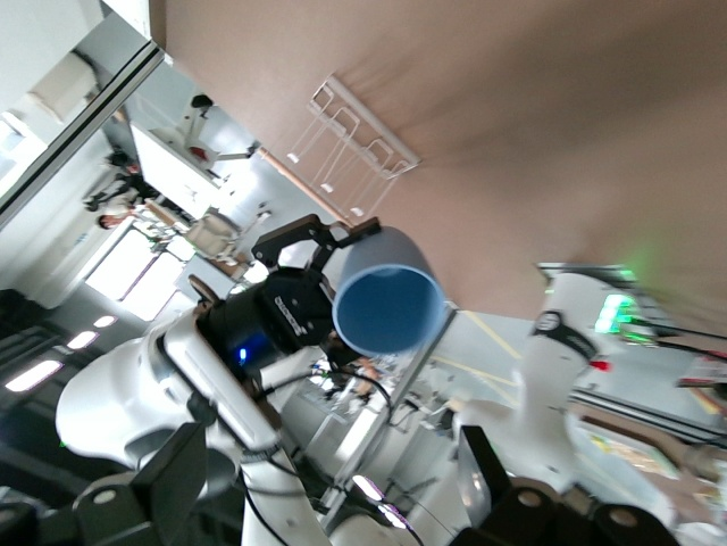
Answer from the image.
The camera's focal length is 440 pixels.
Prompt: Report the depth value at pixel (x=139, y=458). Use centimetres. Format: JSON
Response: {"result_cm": 41.2}

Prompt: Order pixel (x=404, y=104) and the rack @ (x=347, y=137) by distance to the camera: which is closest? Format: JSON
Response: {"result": "pixel (x=404, y=104)"}

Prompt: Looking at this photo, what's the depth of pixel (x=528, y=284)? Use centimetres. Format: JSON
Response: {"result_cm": 103.6}

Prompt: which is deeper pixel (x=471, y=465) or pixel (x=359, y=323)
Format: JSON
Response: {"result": "pixel (x=359, y=323)"}

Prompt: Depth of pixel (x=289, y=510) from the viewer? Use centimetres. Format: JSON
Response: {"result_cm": 49.2}

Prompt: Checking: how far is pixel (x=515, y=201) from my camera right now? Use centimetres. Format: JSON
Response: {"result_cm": 78.5}

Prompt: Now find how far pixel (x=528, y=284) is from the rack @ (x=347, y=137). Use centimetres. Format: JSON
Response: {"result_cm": 53.9}

